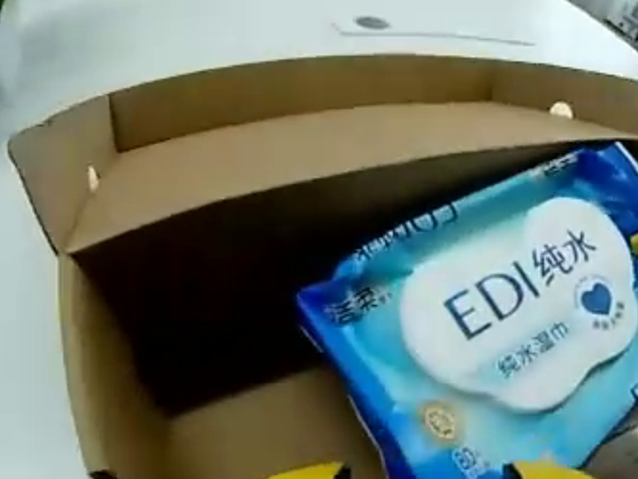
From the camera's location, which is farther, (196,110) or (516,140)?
(196,110)

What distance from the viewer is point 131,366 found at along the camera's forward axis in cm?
12.7

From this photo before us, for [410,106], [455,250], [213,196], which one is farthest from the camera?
[410,106]

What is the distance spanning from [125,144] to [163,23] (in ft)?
0.891

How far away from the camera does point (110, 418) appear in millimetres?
89

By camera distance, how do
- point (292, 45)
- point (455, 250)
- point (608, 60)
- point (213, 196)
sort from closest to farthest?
point (213, 196), point (455, 250), point (292, 45), point (608, 60)

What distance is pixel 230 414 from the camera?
0.528 feet

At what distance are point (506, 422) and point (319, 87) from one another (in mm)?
233

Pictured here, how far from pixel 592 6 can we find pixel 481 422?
17.215 feet

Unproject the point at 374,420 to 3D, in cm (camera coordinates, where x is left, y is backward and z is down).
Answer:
(-1.6, -12.1, 5.8)

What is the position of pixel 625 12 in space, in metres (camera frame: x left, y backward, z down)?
(-3.224, -3.148, -2.841)

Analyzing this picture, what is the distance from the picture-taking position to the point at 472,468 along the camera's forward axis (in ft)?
0.359

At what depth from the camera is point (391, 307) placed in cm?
13.9

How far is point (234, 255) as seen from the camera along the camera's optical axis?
133mm

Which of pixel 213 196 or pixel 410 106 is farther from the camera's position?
pixel 410 106

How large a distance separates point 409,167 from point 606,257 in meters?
0.095

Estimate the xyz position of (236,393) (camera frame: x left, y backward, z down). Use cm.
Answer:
(3.9, -16.7, 6.5)

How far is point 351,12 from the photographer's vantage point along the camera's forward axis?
0.446m

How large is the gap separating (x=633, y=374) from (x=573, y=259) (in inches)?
2.19

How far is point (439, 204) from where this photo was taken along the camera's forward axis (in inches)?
6.14

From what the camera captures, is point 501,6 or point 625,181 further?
point 501,6

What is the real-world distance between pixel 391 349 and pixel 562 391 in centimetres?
6.5

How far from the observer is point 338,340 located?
0.446ft
